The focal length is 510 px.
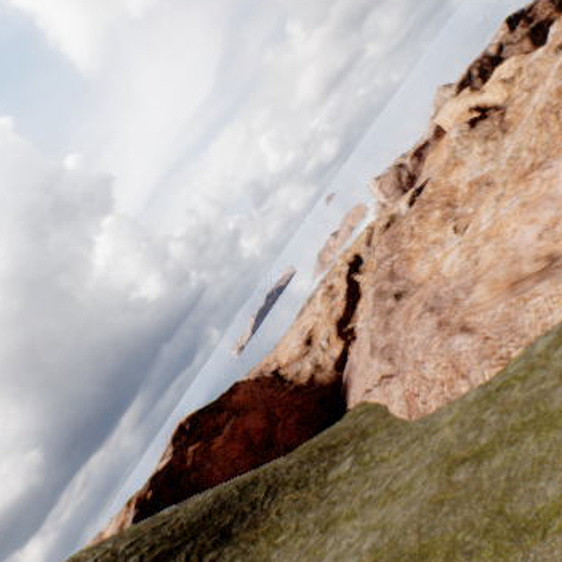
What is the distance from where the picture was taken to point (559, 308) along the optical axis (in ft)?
53.7

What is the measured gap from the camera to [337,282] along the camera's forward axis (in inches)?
2458

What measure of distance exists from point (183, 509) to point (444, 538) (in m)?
18.5

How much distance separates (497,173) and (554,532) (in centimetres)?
3128

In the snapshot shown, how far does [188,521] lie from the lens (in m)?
23.9

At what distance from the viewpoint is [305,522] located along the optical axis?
1987 centimetres

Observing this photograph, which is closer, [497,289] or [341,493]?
[341,493]

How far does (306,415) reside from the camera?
42135mm

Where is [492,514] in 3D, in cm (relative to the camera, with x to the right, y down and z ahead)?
(395, 432, 1054)

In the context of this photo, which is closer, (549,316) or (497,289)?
(549,316)

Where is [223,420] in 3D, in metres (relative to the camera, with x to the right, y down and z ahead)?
(-4.54, 10.46, 40.80)

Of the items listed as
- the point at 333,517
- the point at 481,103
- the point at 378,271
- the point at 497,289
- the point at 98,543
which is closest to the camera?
the point at 333,517

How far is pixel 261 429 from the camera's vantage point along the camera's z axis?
40.8 meters

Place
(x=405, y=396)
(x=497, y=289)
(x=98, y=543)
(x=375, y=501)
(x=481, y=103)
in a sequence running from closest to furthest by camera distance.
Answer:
(x=375, y=501)
(x=497, y=289)
(x=405, y=396)
(x=98, y=543)
(x=481, y=103)

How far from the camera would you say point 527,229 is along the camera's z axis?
898 inches

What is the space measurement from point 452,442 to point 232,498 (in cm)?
1280

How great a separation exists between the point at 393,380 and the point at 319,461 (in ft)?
17.2

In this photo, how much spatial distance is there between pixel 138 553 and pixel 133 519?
425 inches

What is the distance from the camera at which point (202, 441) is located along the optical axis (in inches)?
1532

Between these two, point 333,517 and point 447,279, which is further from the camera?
point 447,279

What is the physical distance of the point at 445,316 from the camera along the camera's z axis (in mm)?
23366

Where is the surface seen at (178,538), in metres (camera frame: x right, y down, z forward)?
(-4.36, 10.61, 22.66)

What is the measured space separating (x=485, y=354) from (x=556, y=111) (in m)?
15.8
